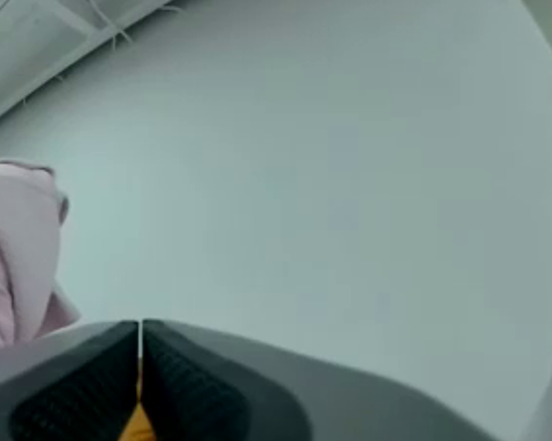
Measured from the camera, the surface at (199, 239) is 1.3 meters away.
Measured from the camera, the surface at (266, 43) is 1.3 meters away.
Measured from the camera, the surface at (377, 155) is 1.2 meters away.
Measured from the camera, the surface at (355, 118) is 1.2 meters away.
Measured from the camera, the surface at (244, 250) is 1.3 meters away.
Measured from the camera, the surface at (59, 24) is 1.3 meters away.
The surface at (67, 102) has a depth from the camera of 1.6 meters.
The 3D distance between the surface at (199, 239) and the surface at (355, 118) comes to 0.8 meters.
